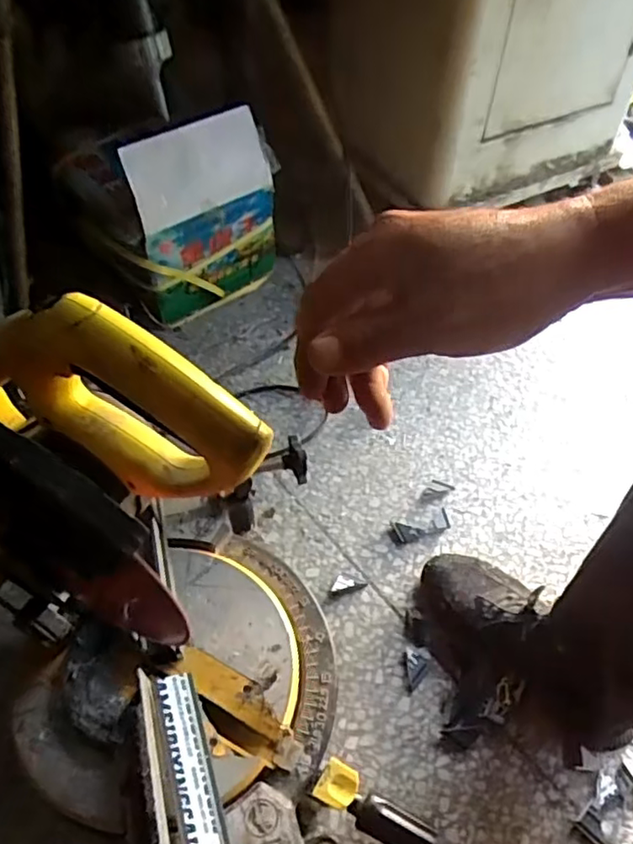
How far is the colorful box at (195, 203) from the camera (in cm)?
91.1
